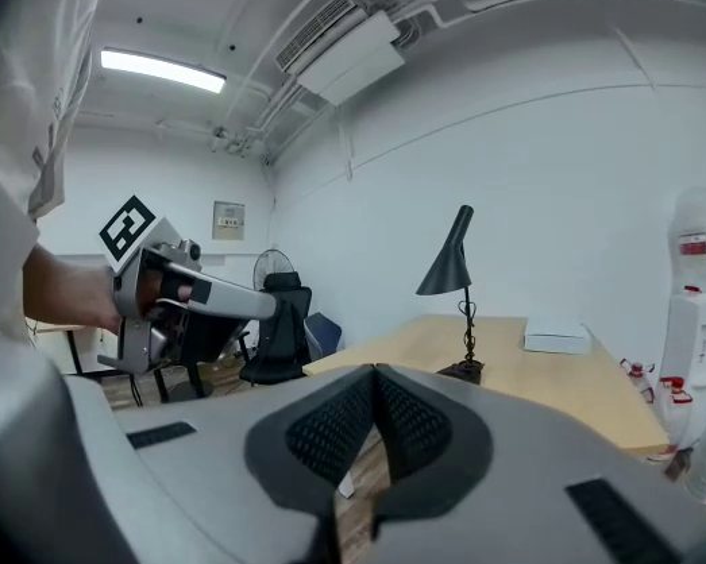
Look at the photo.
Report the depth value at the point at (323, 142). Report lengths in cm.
Around 219.1 centimetres.

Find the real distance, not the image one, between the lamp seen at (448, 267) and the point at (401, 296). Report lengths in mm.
That's roughly 1131 millimetres.

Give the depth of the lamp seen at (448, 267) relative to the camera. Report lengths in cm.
The depth is 46.4 centimetres.

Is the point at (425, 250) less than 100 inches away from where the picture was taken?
yes

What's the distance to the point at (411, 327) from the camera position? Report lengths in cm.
Close to 113.3 centimetres.

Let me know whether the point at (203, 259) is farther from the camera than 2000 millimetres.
yes

